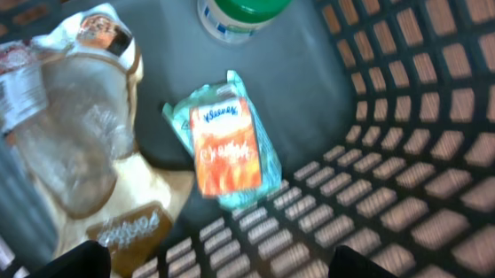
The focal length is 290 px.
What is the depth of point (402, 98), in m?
0.244
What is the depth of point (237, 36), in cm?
25.6
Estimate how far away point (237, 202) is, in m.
0.268
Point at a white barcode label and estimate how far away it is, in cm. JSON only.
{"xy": [16, 88], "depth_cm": 21.6}
